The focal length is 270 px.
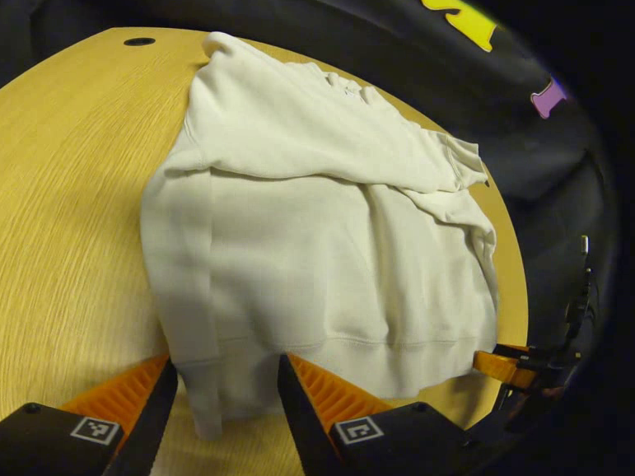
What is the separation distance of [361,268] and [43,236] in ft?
0.721

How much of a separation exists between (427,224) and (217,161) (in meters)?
0.217

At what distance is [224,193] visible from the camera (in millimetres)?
166

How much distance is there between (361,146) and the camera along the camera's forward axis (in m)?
0.247

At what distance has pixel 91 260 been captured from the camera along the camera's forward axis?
10.7cm

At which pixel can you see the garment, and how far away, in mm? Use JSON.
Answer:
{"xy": [318, 242], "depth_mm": 179}

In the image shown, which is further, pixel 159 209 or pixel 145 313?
pixel 159 209

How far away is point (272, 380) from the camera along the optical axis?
5.24 inches

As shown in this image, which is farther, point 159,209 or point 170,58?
point 170,58

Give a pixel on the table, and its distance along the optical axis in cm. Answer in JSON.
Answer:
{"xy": [21, 232], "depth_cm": 8.4}

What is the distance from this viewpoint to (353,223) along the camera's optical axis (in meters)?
0.213

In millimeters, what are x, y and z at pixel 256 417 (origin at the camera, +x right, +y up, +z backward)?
(-27, -123, -122)

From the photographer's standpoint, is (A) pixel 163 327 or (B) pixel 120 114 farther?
(B) pixel 120 114

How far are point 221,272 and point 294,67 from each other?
13.79 inches

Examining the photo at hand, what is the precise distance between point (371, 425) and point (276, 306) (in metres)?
0.094

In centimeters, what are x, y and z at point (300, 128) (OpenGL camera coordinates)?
(-0.9, 10.9, -21.5)

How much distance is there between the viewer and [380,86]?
1.707 ft

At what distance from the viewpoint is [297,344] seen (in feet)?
0.472

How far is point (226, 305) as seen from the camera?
13.8 centimetres
